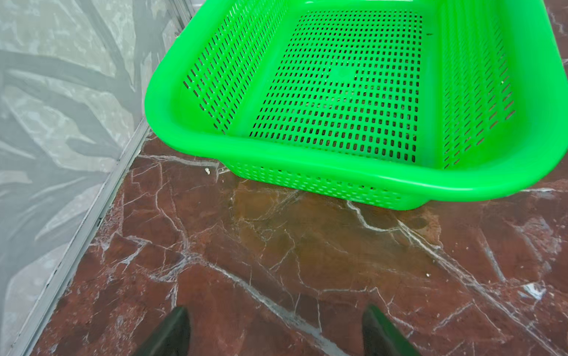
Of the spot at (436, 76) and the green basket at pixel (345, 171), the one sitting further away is the spot at (436, 76).
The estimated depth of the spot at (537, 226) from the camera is 0.198 m.
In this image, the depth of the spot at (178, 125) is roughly 0.169 m.
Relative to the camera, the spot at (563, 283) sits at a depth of 0.177 m.
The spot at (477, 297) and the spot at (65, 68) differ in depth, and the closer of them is the spot at (477, 297).
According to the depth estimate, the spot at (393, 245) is 0.204 m from the camera.
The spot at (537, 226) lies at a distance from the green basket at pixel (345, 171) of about 0.180 m.
